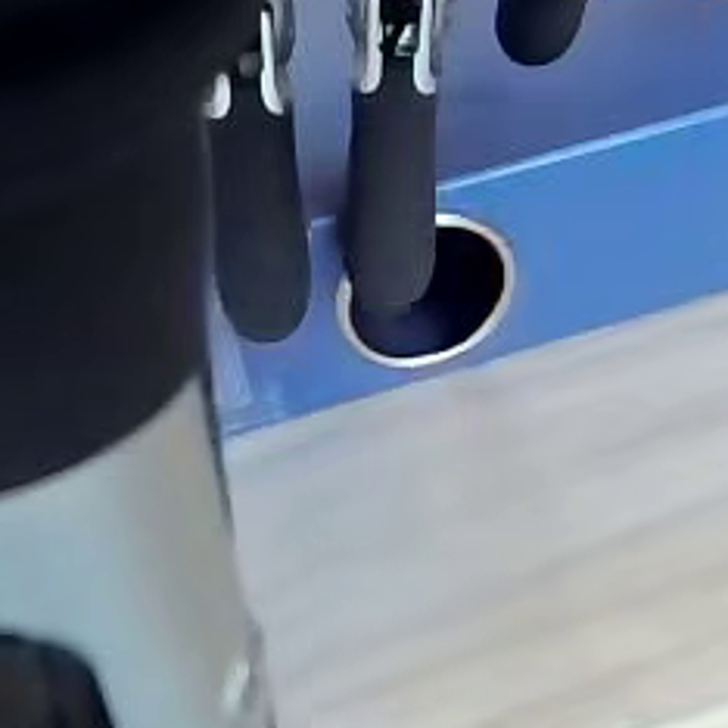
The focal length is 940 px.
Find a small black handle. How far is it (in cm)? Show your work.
Pixel: (390, 157)
Opposite edges: (388, 60), (388, 309)
Size in the image = 309 - 60 = 249 px
Actual size ≈ 3.8 cm
Depth = focal length × actual size / size in the image = 940 × 3.8 / 249 = 14.3 cm
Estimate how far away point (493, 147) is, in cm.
15.8
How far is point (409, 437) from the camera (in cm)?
16.5
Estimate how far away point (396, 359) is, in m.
0.172
